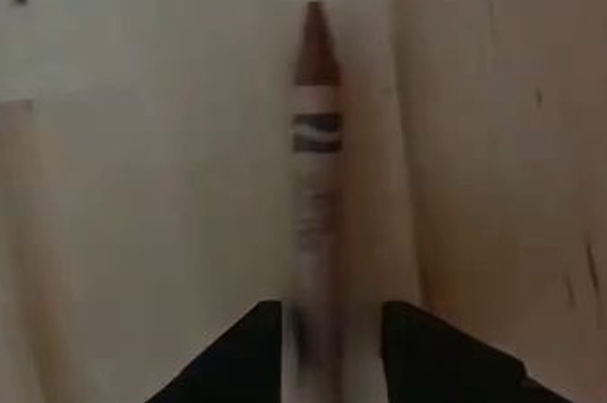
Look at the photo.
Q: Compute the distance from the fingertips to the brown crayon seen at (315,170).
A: ~1.2 in
